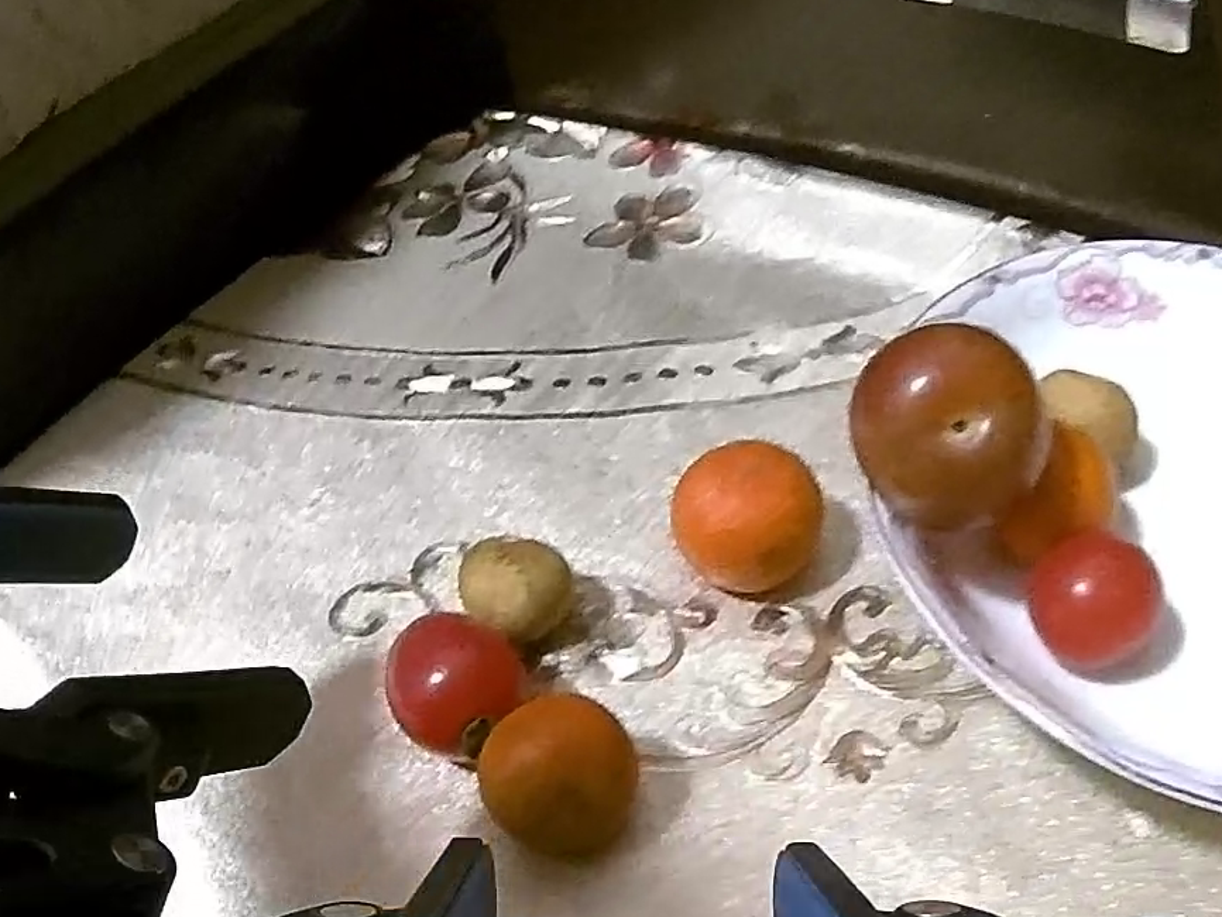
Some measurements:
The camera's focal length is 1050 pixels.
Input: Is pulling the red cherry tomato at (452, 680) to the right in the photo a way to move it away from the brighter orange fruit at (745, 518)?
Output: no
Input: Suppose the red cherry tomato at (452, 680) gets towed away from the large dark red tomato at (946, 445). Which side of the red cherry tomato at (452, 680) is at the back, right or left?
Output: right
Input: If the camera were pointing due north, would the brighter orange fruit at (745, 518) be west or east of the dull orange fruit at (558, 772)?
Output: east
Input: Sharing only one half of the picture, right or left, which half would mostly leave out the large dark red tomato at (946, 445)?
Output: left
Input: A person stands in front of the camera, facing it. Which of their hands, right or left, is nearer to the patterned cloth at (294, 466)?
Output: right
